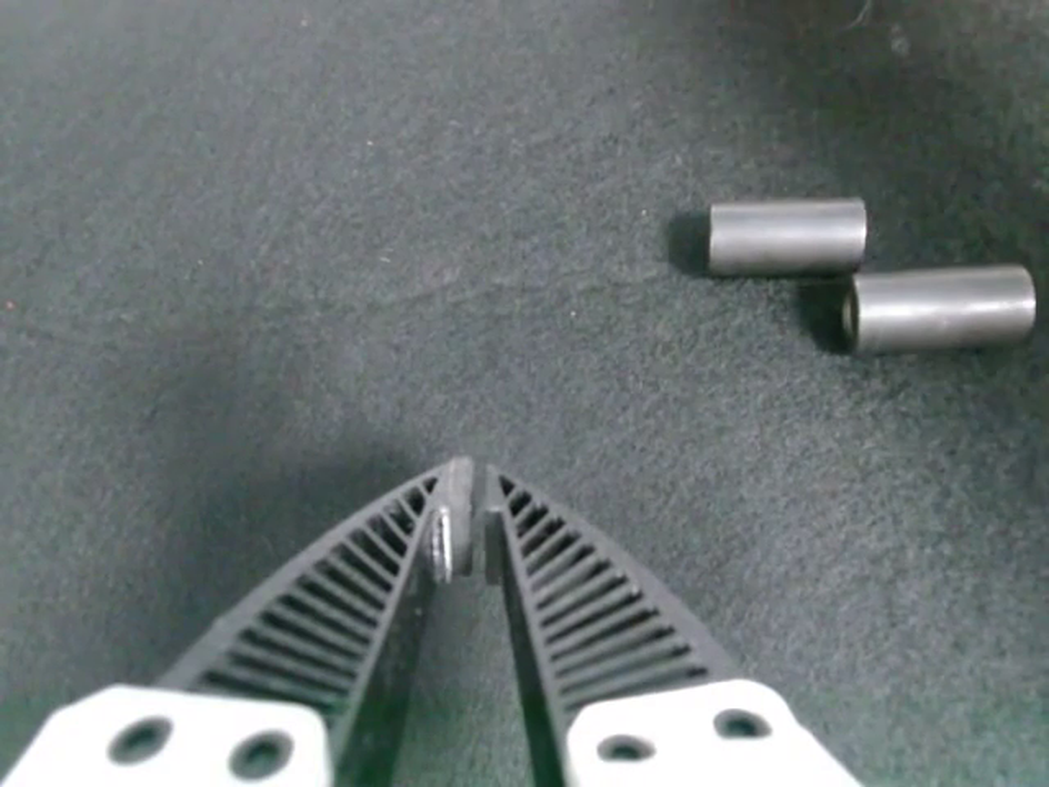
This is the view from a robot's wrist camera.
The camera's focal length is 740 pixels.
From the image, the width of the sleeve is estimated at 17 mm.
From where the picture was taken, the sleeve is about 170 mm away.
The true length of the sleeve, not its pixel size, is 35 mm.
